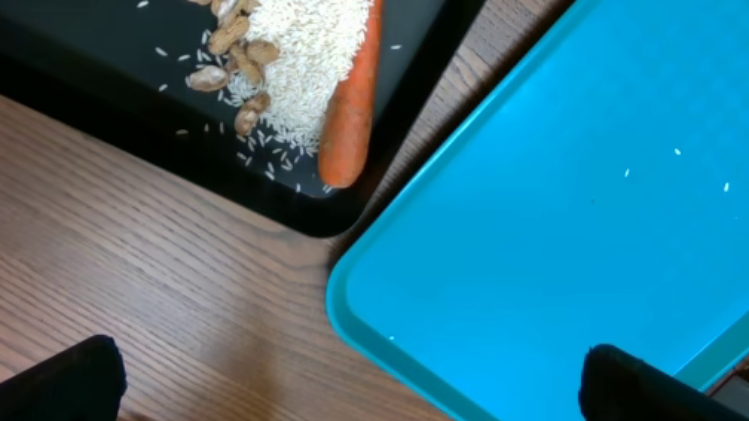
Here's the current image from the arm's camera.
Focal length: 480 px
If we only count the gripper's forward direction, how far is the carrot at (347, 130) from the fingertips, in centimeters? ~19.3 centimeters
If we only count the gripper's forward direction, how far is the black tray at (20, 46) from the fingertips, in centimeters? ~20.5 centimeters
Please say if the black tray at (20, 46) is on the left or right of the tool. left
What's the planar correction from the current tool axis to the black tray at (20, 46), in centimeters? left 18.6 centimeters and up 2.7 centimeters
